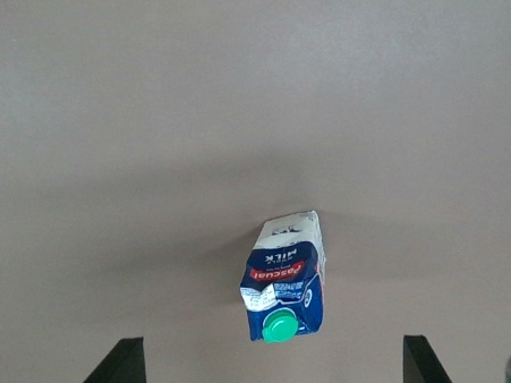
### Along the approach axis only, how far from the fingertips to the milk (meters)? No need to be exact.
0.24

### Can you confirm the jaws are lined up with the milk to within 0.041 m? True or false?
false

